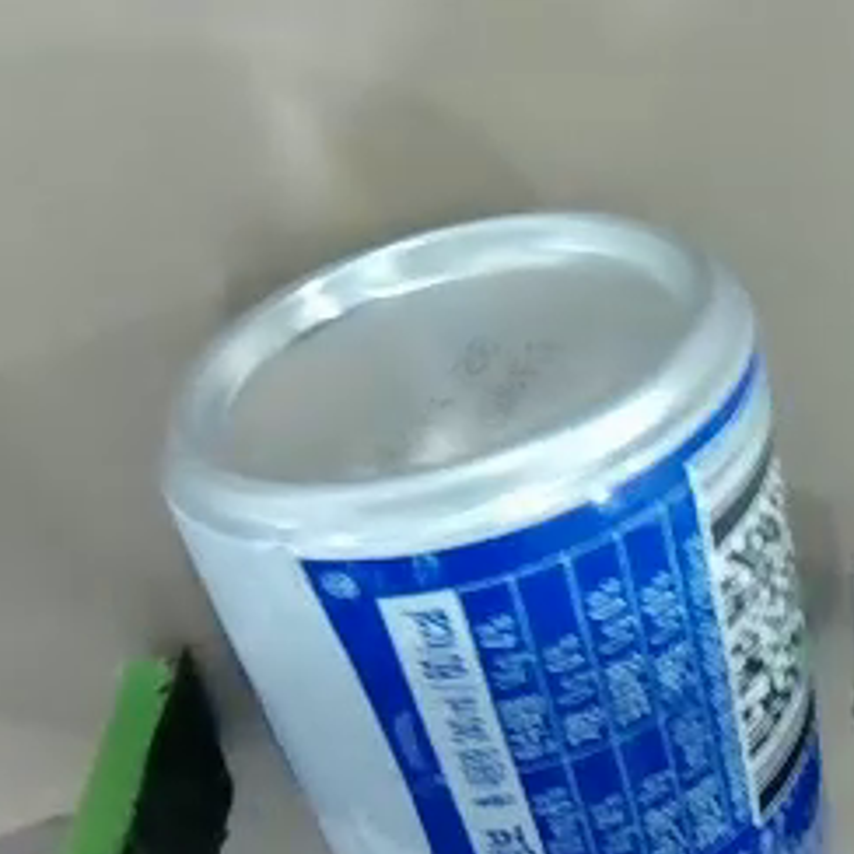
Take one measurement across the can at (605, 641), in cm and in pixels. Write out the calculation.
True span ≈ 5.0 cm
Edge pixels: (257, 694), (804, 612)
Span in the image = √((804 - 257)² + (694 - 612)²) = 553 px
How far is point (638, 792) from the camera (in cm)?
10.0
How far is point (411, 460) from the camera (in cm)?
9.6
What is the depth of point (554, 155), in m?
0.13
